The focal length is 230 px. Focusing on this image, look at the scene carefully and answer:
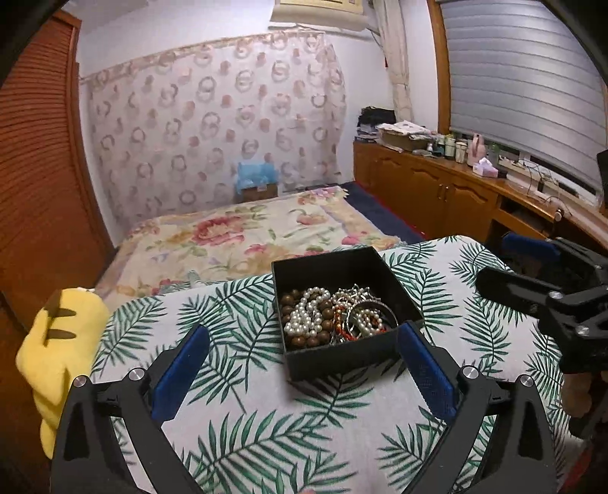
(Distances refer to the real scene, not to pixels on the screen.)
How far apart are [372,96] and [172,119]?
72.68 inches

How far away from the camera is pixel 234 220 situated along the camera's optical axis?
1.170 metres

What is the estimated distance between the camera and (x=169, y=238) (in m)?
1.034

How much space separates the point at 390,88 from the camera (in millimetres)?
1785

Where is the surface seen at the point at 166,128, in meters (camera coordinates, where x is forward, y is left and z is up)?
(1.444, 1.116, 1.062)

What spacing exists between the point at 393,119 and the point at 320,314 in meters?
2.157

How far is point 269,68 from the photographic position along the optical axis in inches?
57.73

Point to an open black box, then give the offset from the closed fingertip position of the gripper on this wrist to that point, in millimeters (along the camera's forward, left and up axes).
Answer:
[334, 357], offset (55, -26, -49)

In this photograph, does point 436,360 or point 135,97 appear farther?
point 135,97

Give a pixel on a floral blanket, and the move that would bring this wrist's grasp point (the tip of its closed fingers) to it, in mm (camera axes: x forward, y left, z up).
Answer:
[247,236], offset (905, 256, 137)

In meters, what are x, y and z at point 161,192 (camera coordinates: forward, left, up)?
(1.696, 1.233, 0.577)

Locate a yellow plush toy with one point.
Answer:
[57, 350]

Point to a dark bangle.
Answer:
[380, 310]

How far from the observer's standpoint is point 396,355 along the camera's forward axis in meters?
0.213

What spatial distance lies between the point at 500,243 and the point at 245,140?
208.5cm

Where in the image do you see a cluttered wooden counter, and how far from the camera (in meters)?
(456,179), 1.143 meters

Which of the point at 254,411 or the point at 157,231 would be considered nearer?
the point at 254,411

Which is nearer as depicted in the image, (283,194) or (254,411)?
(254,411)

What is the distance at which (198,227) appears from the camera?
1123 mm

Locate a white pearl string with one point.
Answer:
[307,314]

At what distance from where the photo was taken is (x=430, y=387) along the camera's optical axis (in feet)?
0.232

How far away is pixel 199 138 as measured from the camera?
63.29 inches

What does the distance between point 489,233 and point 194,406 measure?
145.5 centimetres
